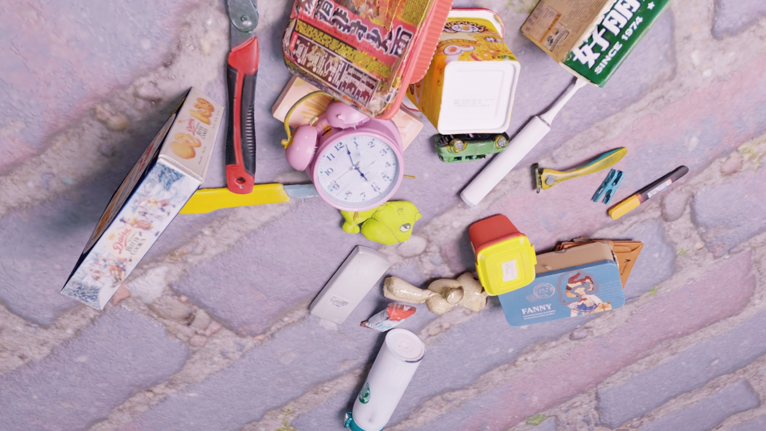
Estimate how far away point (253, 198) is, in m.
0.67
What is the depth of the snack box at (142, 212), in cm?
56.1
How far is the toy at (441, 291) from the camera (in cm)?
80.4
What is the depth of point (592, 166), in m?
0.72
